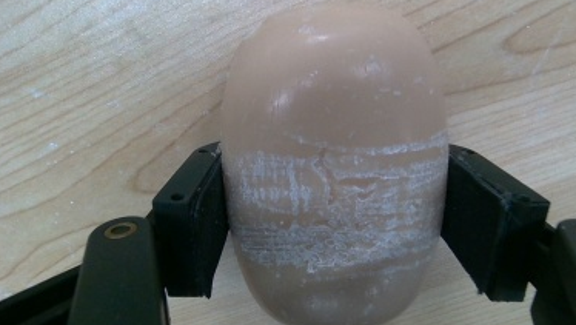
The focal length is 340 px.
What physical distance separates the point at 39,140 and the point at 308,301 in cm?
9.2

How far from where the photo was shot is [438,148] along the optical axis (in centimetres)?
7.1

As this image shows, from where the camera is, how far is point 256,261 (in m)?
0.077

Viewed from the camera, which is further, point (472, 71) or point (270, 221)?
point (472, 71)

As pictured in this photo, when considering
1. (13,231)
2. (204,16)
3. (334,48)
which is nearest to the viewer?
(334,48)

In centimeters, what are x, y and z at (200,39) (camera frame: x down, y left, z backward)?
(-3.4, 2.4, -9.2)

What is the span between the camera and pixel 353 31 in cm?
6.6

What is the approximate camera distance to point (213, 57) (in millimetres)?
94

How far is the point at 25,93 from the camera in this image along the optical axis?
0.097 metres

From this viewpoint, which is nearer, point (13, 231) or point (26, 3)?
point (26, 3)

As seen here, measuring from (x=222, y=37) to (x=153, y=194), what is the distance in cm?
5.3

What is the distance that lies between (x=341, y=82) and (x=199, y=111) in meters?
0.049

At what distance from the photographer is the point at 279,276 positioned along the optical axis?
0.076m

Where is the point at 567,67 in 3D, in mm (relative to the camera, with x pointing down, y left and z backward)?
(-27, -80, -92)

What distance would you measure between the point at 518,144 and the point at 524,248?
0.048m

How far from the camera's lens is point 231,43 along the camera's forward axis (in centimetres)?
9.2

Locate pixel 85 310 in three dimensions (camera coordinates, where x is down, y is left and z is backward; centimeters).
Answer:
(2.2, 2.9, -4.9)

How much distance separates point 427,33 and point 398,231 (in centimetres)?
5.6

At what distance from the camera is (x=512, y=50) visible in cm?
9.1

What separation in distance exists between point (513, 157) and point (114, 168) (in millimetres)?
123

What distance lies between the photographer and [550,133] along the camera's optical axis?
3.86 inches

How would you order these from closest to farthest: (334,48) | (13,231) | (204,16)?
(334,48) → (204,16) → (13,231)
